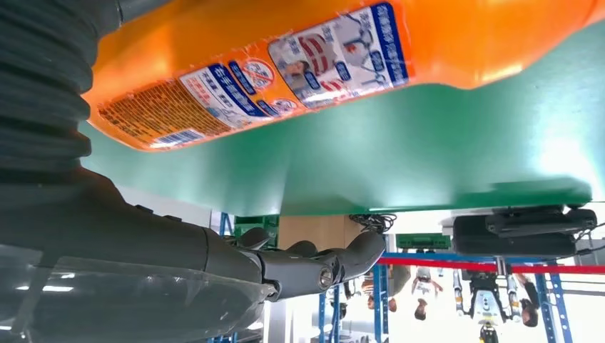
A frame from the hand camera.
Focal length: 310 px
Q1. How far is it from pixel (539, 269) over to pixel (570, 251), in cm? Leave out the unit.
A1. 154.6

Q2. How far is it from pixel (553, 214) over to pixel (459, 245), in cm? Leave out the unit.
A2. 24.8

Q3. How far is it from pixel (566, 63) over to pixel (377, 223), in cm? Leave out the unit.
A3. 66.2

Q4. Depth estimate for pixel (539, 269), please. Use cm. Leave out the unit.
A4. 191.5

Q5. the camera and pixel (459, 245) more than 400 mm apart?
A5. yep

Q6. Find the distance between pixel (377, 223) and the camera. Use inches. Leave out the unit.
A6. 33.0

